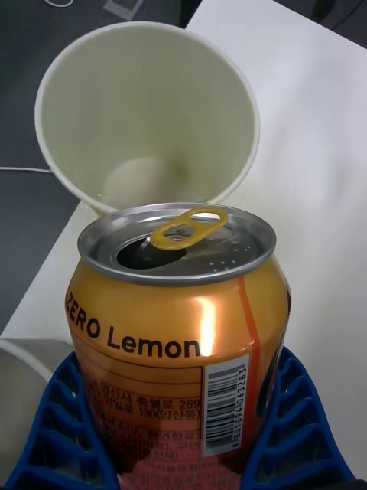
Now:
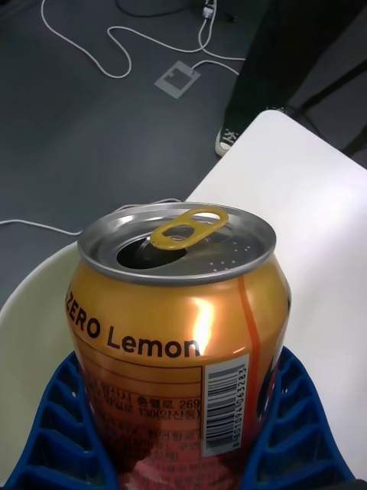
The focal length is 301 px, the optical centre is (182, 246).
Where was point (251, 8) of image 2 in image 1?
out of view
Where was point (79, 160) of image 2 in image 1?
hidden
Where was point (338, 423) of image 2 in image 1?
[314, 230]
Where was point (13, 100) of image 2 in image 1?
out of view
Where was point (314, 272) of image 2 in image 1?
[281, 120]
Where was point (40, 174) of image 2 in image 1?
[10, 120]
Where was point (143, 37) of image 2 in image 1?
out of view
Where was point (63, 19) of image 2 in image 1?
out of view
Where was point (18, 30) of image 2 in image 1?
out of view
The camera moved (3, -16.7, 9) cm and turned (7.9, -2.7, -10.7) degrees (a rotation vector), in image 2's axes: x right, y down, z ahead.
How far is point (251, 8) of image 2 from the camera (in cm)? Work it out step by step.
Same point in image 1: out of view, so can't triangulate
Depth by eye ≈ 178.7 cm
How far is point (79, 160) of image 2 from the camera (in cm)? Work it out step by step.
Same point in image 1: hidden, so can't triangulate
Depth by eye ≈ 133.8 cm
